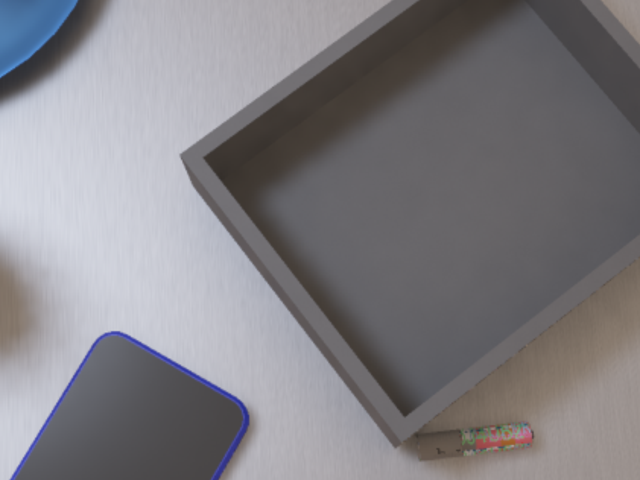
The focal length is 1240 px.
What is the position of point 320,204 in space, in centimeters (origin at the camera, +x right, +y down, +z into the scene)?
(0.0, -1.4, 50.1)

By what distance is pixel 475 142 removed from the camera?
1.660ft

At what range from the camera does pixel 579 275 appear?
0.494 metres

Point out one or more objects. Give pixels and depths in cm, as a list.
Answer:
- tray (459, 173): 50.3 cm
- battery (473, 441): 47.2 cm

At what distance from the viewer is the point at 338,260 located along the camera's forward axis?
19.52 inches

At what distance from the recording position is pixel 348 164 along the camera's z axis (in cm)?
50.4

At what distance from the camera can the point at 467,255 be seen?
1.626ft

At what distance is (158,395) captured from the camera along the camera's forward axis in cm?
48.0

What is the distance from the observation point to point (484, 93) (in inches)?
20.10

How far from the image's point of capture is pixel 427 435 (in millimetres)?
475
